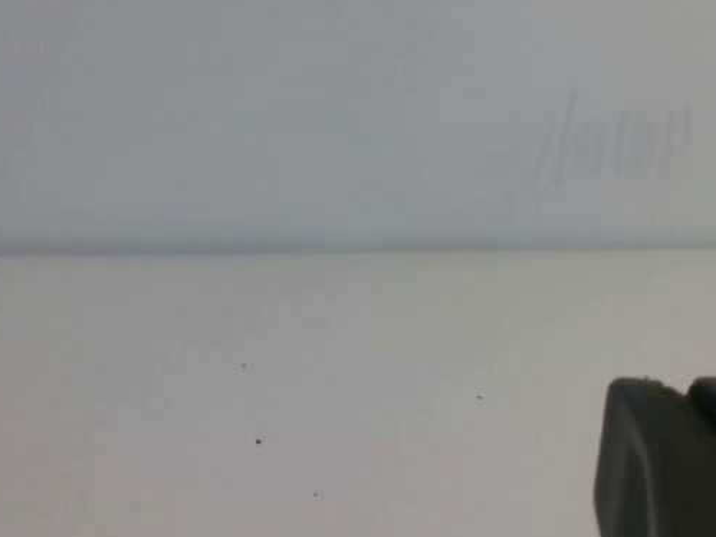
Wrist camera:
**Tell me how far into the scene the back wall at column 319, row 63 sits, measured from the camera. [m] Answer in JSON.**
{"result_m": 0.624}

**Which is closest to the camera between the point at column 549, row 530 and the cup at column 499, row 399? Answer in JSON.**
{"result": null}

**What's the camera depth reading for the point at column 101, row 368, in m? Answer in JSON.**
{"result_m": 0.522}

